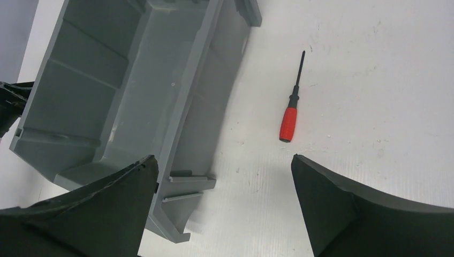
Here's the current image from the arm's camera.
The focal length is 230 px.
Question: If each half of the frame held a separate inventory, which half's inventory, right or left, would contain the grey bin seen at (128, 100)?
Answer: Left

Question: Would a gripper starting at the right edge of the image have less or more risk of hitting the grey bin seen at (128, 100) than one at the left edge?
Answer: Less

